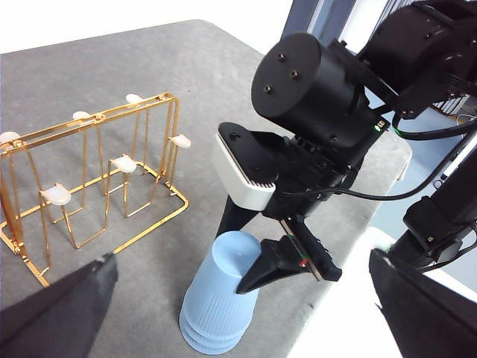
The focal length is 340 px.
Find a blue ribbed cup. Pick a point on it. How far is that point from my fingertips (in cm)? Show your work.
Where the fingertips would meet: at (246, 260), depth ≈ 12.3 cm
Blue ribbed cup: at (216, 315), depth ≈ 35.7 cm
Ahead = object depth − fingertip depth = 35.7 − 12.3 = 23.4 cm
Right of the fingertips ≈ -3.0 cm
Down from the fingertips ≈ 11.3 cm
Straight-line distance = √(ahead² + right² + down²) = √(23.4² + (-3.0)² + 11.3²) = 26.2 cm
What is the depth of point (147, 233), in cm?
50.1
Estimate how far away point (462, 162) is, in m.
0.46
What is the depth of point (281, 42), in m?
0.26
